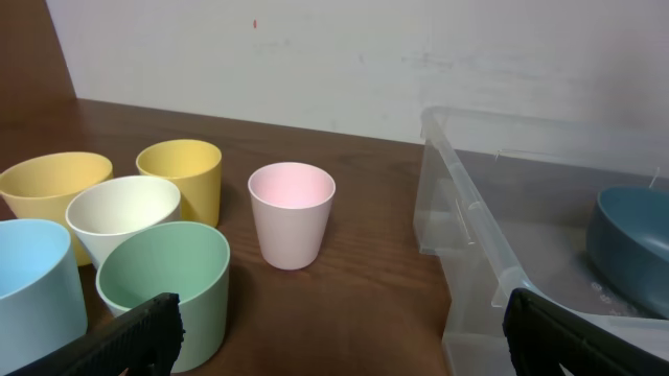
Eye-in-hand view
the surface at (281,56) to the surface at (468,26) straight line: 30 cm.
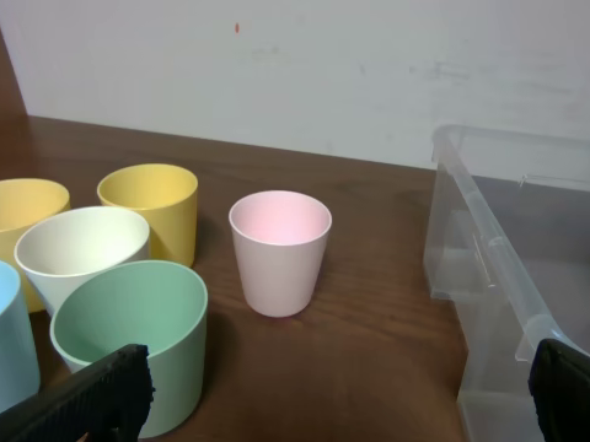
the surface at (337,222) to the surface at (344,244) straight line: 4 cm.
